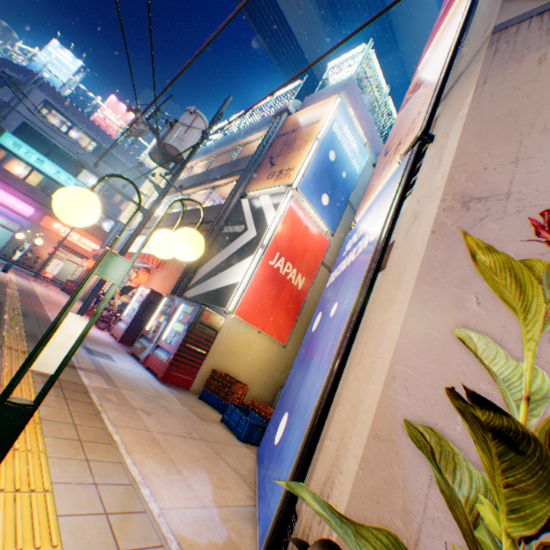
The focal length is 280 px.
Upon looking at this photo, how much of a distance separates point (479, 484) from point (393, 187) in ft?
9.81

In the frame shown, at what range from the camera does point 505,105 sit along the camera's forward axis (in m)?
2.49

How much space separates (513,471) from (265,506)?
238 centimetres

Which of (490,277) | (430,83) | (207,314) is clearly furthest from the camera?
(207,314)

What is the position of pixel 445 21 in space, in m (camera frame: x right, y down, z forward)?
(3.59, -5.33, 5.79)

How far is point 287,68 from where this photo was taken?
25719mm

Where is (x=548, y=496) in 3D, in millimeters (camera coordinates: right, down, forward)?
(820, 663, 824)

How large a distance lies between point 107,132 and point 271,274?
33.4 m

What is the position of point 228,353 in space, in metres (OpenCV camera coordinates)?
(-1.35, 2.27, 7.92)

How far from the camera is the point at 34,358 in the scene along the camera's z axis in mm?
1857

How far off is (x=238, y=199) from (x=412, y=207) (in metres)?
8.67

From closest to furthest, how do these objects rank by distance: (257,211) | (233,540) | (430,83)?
(233,540) → (430,83) → (257,211)

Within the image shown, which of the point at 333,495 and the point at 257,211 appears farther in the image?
the point at 257,211

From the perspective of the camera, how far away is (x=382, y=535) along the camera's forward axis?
3.46ft

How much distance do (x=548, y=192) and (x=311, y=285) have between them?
331 inches

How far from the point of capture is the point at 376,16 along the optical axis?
2984 millimetres

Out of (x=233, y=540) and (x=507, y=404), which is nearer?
(x=507, y=404)

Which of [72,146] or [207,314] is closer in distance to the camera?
[207,314]

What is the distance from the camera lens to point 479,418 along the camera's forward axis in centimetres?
93

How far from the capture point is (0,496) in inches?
68.1

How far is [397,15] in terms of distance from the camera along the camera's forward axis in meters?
17.7

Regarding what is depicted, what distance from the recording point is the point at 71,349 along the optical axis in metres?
2.00

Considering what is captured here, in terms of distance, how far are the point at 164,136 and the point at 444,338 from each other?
10.8 m
